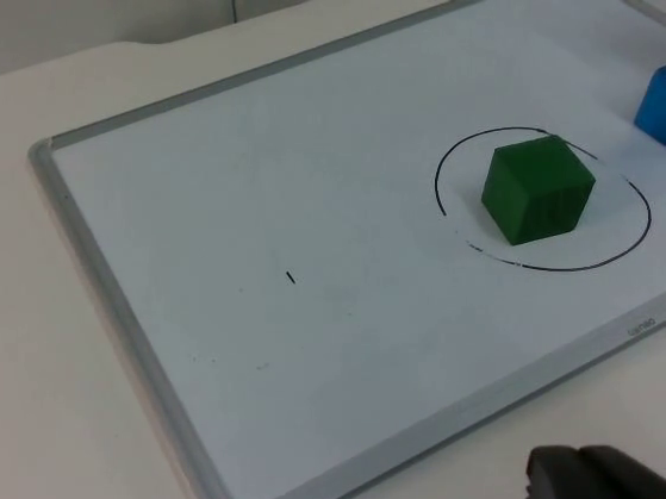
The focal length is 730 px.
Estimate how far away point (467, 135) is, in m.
0.602
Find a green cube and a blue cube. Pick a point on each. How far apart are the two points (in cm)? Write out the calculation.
Green cube: at (540, 185), depth ≈ 48.4 cm
Blue cube: at (648, 107), depth ≈ 58.0 cm
Gap in the image plane ≈ 13.9 cm
Depth gap = 58.0 - 48.4 = 9.6 cm
Straight-line distance = sqrt(gap in the image plane^2 + depth gap^2) = sqrt(13.9^2 + 9.6^2) = 16.9 cm
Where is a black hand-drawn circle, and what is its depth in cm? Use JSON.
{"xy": [479, 133], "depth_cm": 60.3}
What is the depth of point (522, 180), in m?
0.488
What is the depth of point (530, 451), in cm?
41.4
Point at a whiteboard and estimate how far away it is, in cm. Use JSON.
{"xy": [325, 310], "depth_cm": 48.9}
